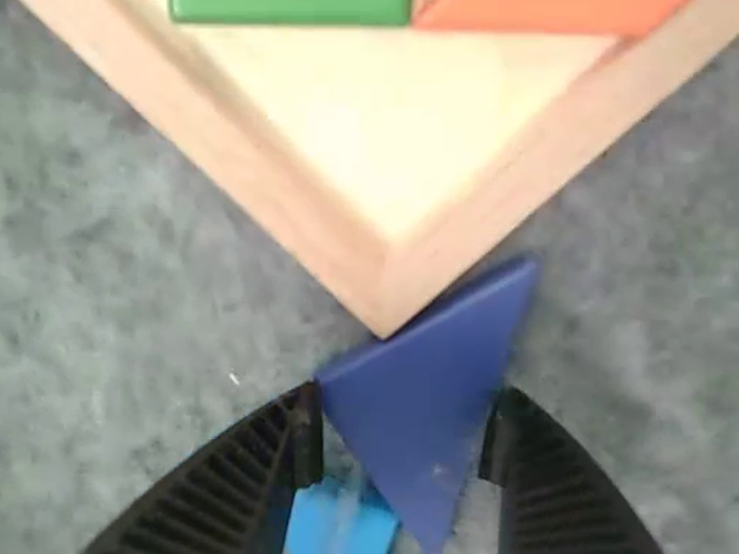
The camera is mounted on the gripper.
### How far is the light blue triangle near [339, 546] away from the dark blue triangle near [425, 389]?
41 mm.

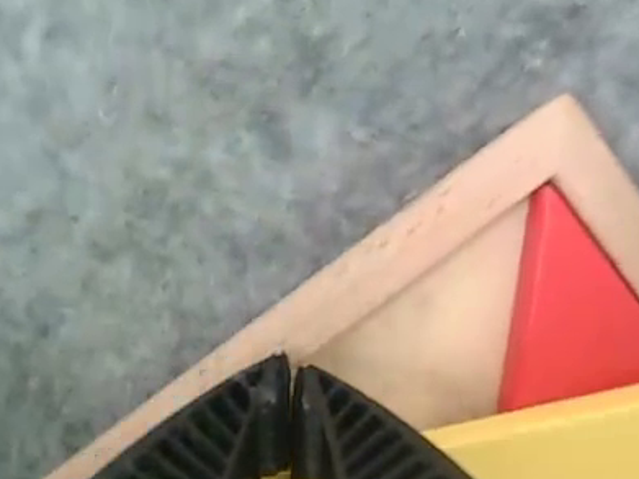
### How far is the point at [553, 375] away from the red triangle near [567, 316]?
10 mm.

